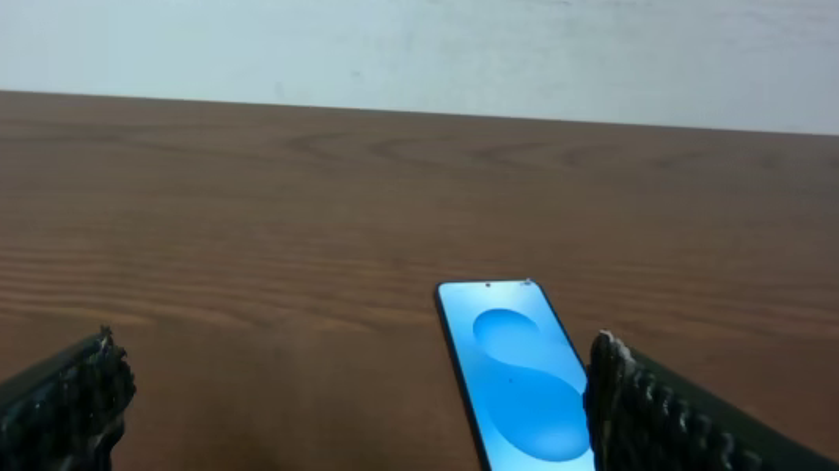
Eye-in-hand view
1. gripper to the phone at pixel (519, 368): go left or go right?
right
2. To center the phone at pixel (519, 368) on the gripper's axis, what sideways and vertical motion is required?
9 cm to the right, 15 cm down
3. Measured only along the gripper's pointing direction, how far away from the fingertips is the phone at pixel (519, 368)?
15 cm
